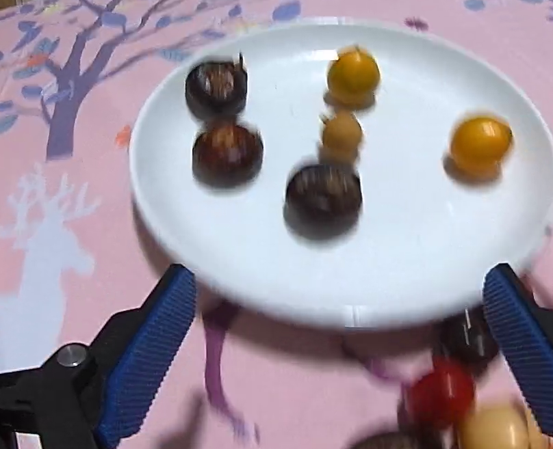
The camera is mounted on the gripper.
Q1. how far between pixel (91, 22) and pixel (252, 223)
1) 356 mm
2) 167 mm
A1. 1)

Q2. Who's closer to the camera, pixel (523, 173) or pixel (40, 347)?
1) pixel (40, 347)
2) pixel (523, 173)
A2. 1)

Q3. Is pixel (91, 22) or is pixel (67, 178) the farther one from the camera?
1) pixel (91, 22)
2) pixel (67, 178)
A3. 1)

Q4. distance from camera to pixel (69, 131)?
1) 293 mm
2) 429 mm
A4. 1)

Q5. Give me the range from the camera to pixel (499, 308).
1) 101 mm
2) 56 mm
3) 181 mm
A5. 1)

